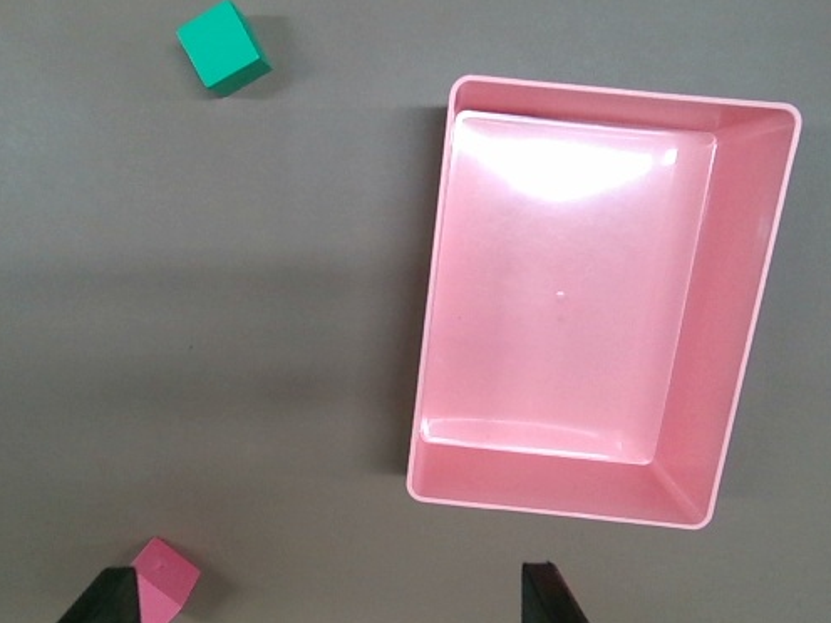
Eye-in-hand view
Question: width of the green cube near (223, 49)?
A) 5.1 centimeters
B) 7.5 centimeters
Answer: A

